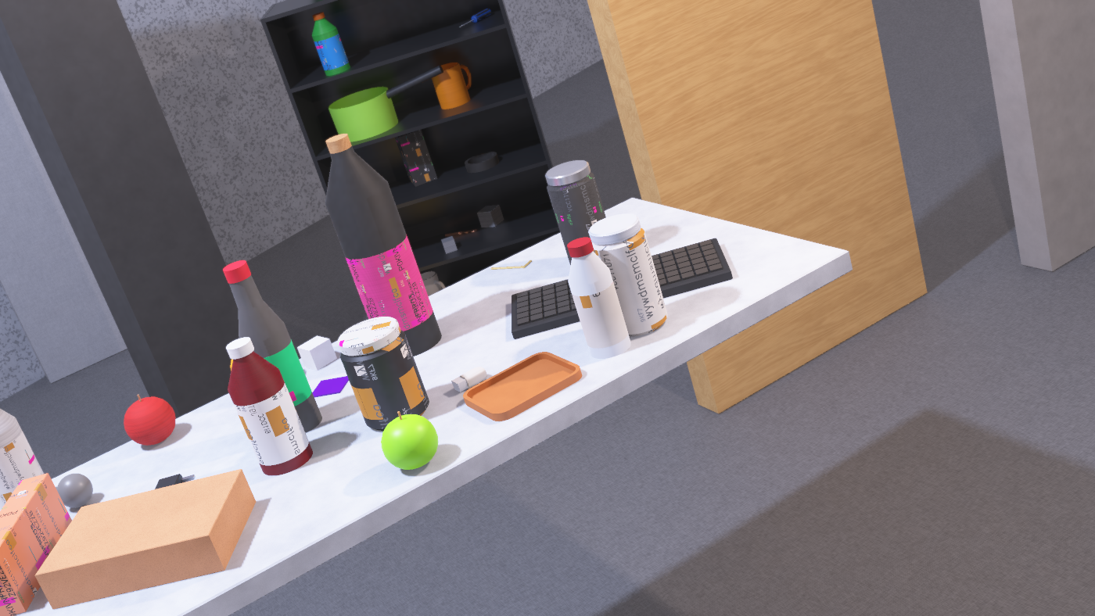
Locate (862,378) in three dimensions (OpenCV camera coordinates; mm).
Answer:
(669, 150, 2782)

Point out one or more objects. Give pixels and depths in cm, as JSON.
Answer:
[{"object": "plug", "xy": [469, 379], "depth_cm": 164.3}]

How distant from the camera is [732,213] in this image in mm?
2721

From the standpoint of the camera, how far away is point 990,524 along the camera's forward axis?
2.214 metres

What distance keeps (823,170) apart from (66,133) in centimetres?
167.9

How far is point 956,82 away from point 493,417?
3310 millimetres

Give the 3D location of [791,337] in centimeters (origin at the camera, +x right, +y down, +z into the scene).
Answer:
(53.6, 6.4, 287.2)

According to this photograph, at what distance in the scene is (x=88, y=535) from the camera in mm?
1471

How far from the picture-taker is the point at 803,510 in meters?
2.406

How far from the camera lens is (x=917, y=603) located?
6.850 feet

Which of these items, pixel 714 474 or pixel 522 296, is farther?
pixel 714 474

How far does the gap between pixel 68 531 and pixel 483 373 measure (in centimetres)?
52.2

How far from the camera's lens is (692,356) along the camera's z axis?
1.612 m

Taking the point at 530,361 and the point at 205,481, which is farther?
the point at 530,361

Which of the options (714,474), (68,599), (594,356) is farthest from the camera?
(714,474)

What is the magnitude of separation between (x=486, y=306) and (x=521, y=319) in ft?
0.452

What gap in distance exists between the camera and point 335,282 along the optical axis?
4.350 m

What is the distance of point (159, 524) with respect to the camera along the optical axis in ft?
4.742
